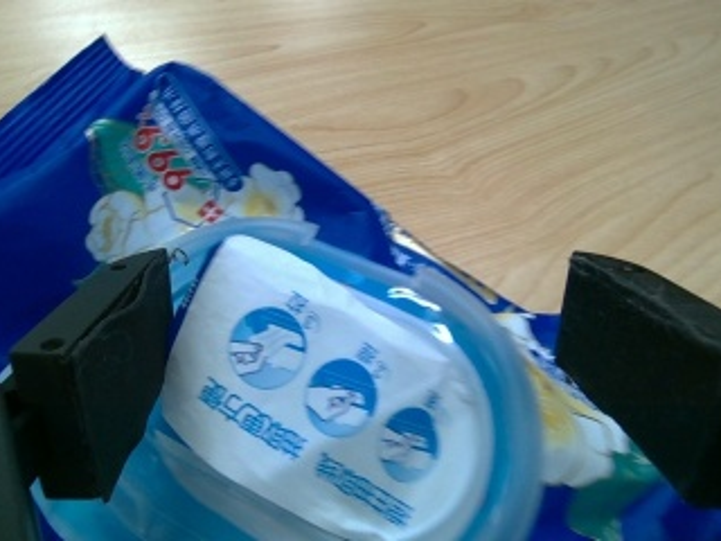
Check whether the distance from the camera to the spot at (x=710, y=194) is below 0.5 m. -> yes
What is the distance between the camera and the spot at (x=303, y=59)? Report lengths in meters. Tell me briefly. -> Roughly 0.233 m.
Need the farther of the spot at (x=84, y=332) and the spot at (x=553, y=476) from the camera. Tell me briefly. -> The spot at (x=553, y=476), I'd say.
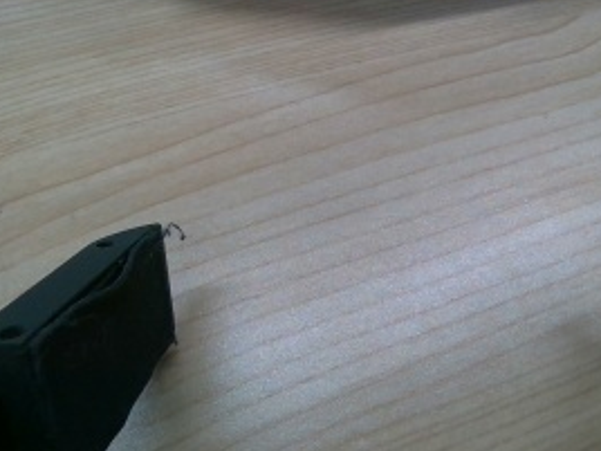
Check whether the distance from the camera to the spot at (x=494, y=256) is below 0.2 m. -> yes
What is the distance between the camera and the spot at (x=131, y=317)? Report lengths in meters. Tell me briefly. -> Roughly 0.077 m.
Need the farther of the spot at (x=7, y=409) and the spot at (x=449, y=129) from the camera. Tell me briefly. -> The spot at (x=449, y=129), I'd say.
